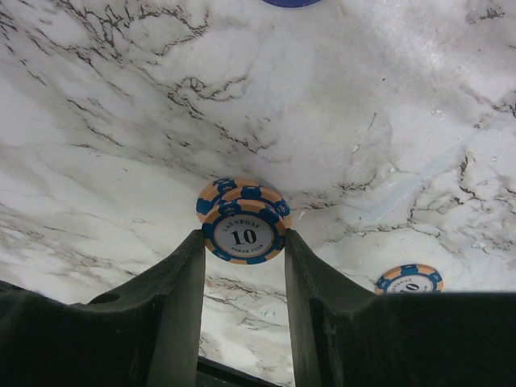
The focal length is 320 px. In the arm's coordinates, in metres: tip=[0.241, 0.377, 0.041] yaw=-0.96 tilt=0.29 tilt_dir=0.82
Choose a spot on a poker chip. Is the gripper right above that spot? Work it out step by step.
Poker chip: at (407, 278)
Where the gripper would land: (247, 237)
Error right in the image: about 0.096 m
Error up in the image: about -0.054 m
Image right, in the arm's axes = (cos(yaw), sin(yaw)) = (cos(-0.96), sin(-0.96)) = (0.574, -0.819)
Image up, in the arm's axes = (-sin(yaw), cos(yaw)) = (0.819, 0.574)
Move = error right * image right + error up * image up = 0.096 * (0.574, -0.819) + (-0.054) * (0.819, 0.574) = (0.011, -0.110) m
Target = tip + move = (0.241, 0.377) + (0.011, -0.110) = (0.252, 0.267) m
Distance to move = sqrt(0.011^2 + (-0.110)^2) = 0.111 m
Lined up (within 0.02 m)? 0.111 >= 0.02, so no
